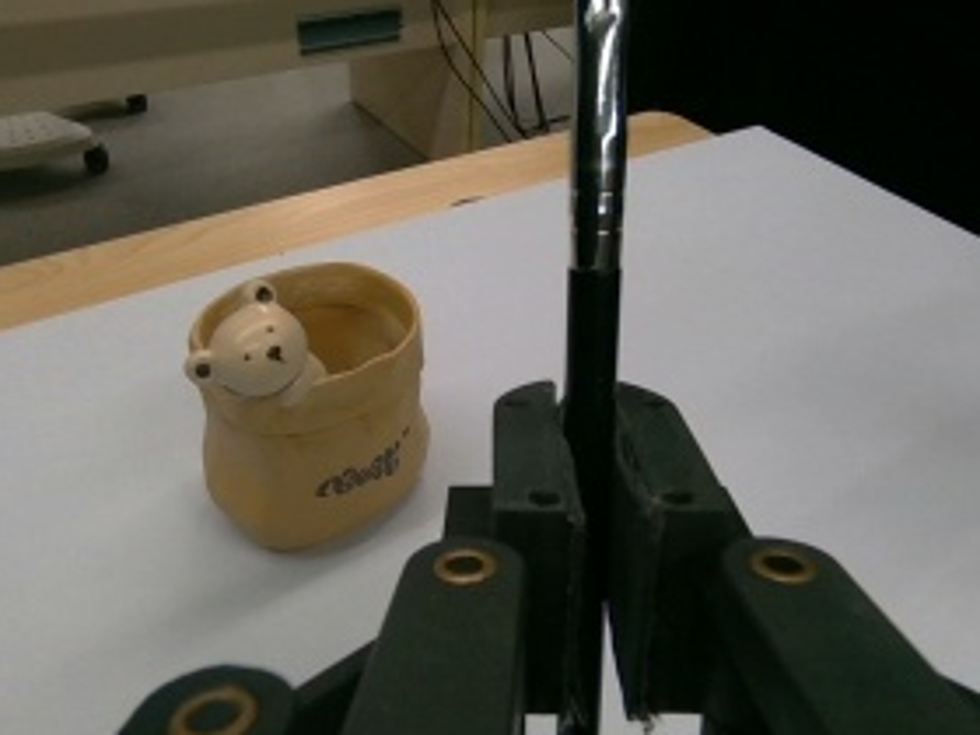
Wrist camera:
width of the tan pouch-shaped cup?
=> Approximately 7.1 cm.
